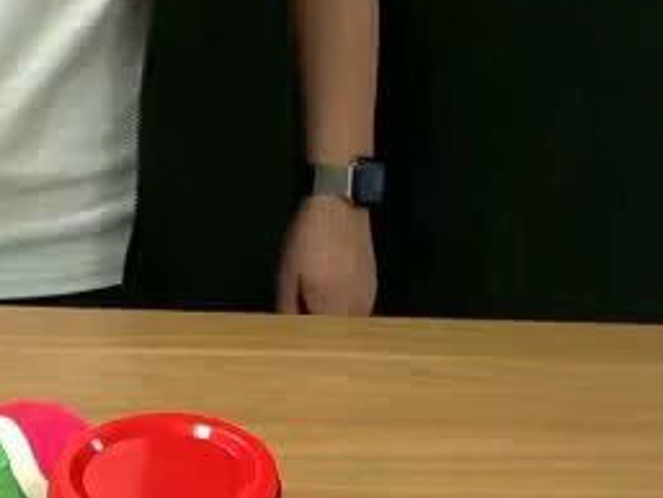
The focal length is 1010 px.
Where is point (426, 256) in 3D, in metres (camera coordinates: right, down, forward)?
(0.085, 0.007, 0.939)

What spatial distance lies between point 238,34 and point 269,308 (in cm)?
19.2

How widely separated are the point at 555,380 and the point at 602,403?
0.03 metres

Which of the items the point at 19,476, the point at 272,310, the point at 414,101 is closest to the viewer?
the point at 19,476

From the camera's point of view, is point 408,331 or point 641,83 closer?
point 408,331

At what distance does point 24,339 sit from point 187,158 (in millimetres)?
160

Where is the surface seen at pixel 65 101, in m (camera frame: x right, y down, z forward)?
(-0.172, -0.095, 0.635)

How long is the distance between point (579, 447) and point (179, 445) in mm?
307

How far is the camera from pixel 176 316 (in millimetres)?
642

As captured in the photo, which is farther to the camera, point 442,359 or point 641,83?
point 641,83

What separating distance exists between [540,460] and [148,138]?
0.32 m

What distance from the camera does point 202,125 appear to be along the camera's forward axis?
0.65m

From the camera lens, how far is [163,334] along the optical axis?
0.61 m

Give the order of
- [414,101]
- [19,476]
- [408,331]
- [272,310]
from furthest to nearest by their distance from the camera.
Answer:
[414,101] > [272,310] > [408,331] > [19,476]

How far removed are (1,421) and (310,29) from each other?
39.8 cm

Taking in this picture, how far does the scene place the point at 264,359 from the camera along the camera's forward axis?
1.948 feet

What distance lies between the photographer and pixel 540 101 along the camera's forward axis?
0.90m

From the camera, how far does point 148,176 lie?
2.176ft

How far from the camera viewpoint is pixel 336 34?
0.69m

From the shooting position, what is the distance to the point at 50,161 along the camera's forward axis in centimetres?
64.5

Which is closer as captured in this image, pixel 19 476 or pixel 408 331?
pixel 19 476

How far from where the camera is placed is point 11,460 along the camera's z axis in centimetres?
36.9

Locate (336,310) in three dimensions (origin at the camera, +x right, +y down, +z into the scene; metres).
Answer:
(0.002, 0.043, 0.697)
